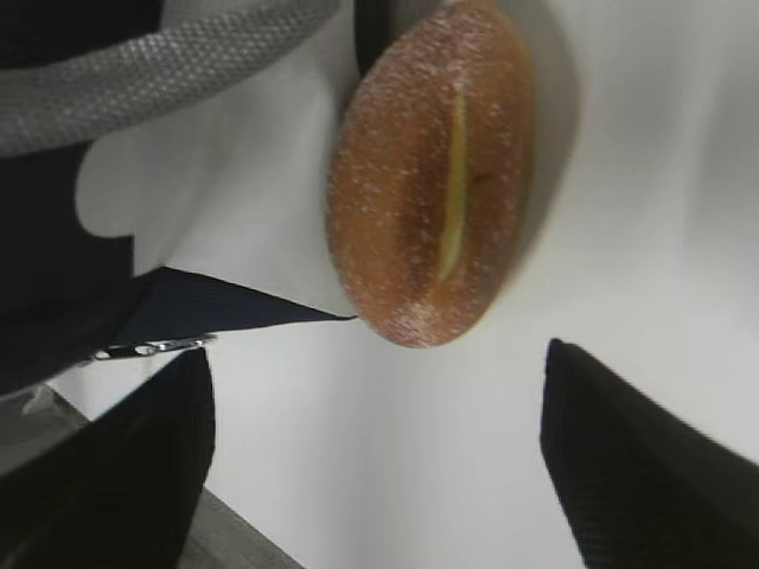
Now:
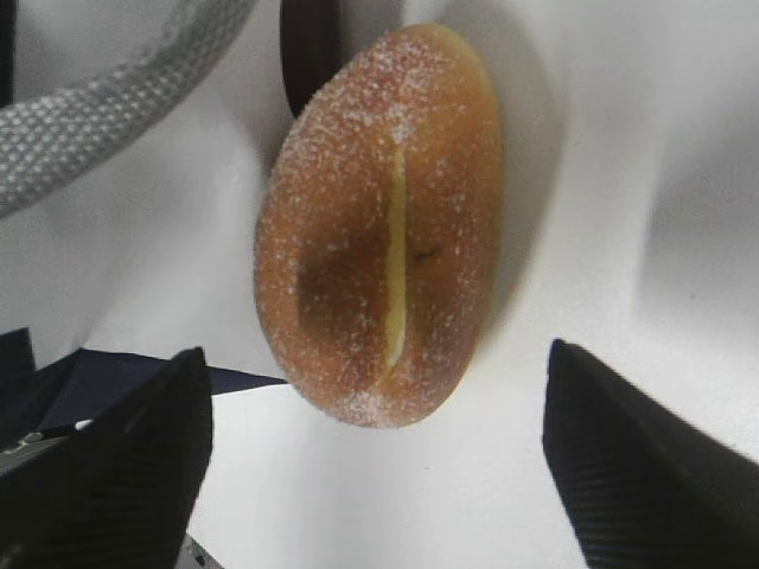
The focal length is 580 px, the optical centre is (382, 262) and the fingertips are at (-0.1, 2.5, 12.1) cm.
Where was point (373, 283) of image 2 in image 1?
[435, 204]
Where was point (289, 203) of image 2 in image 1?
[367, 136]
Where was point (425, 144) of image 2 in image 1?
[481, 90]
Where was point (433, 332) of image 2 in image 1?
[484, 244]
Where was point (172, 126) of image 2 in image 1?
[275, 68]
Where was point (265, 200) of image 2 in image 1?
[341, 137]
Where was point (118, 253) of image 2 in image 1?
[209, 177]
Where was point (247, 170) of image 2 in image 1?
[324, 112]
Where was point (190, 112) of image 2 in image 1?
[284, 57]
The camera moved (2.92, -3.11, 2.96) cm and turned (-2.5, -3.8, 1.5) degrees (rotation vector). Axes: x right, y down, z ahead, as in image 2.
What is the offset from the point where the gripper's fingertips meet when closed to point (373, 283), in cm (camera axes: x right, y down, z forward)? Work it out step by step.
Match in image 1: (435, 204)
Lens distortion: small
Corrected for the turn = (435, 204) rotated by (2.5, 3.8, -1.5) degrees = (473, 176)
Parallax in y = 176 - 283 = -107 px
Pixels from centre = 176 - 262 = -86 px
Depth = (focal length × move down - pixels from centre × move ahead) / parallax = (580 × (-3.11) - (-86) × 2.96) / (-107) = (-1803.8 - (-254.56)) / (-107) = -1549.24 / (-107) = 14.5 cm
Right of the camera = (x - centre x) × depth / focal length = (373 - 382) × 14.5 / 580 = -0.2 cm
Down from the camera = (y - centre y) × depth / focal length = (283 - 262) × 14.5 / 580 = 0.5 cm
Offset = (right, down, depth) - fingertips = (-0.2, 0.5, 14.5) - (-0.1, 2.5, 12.1) = (-0.1, -2.0, 2.4) cm
If I closed now, would that point be between the fingertips? no
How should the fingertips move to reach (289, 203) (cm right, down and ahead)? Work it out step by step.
Match in image 1: (367, 136)
Lens distortion: small
Corrected for the turn = (367, 136) rotated by (2.5, 3.8, -1.5) degrees = (402, 109)
Parallax in x = 402 - 289 = 113 px
Pixels from centre = 402 - 382 = 20 px
Depth = (focal length × move right - pixels from centre × move ahead) / parallax = (580 × 2.92 - 20 × 2.96) / 113 = (1693.6 - 59.2) / 113 = 1634.4 / 113 = 14.5 cm
Right of the camera = (x - centre x) × depth / focal length = (289 - 382) × 14.5 / 580 = -2.3 cm
Down from the camera = (y - centre y) × depth / focal length = (203 - 262) × 14.5 / 580 = -1.5 cm
Offset = (right, down, depth) - fingertips = (-2.3, -1.5, 14.5) - (-0.1, 2.5, 12.1) = (-2.2, -4.0, 2.4) cm
If I closed now, would that point be between the fingertips? no
